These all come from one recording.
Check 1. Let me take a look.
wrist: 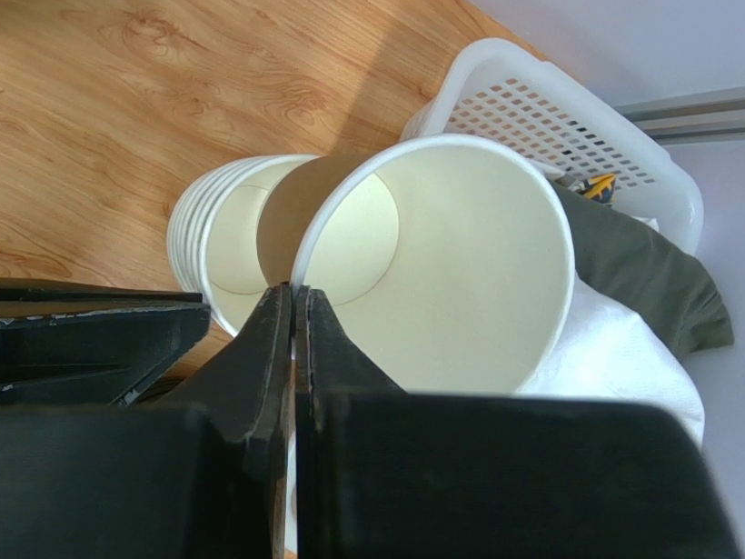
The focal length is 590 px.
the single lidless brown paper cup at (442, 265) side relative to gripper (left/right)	Right
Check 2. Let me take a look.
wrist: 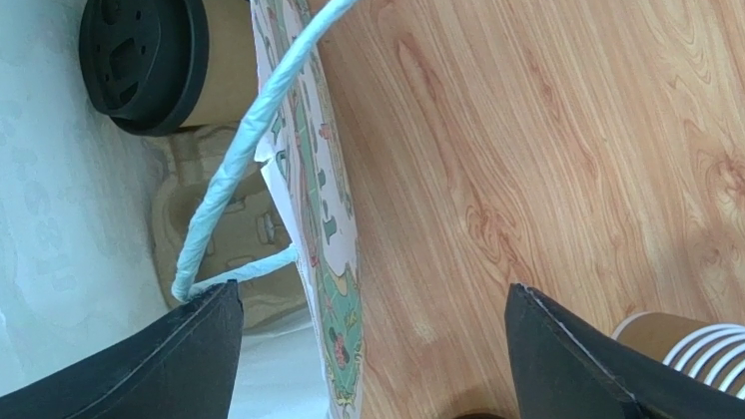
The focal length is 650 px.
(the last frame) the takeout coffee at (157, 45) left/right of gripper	Left
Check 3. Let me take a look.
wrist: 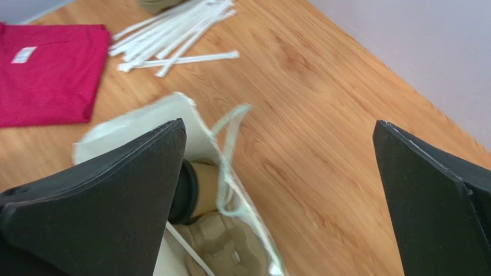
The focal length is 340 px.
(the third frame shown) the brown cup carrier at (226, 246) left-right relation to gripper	Left
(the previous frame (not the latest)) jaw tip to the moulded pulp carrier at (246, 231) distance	29.5 cm
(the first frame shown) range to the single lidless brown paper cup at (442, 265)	20.6 cm
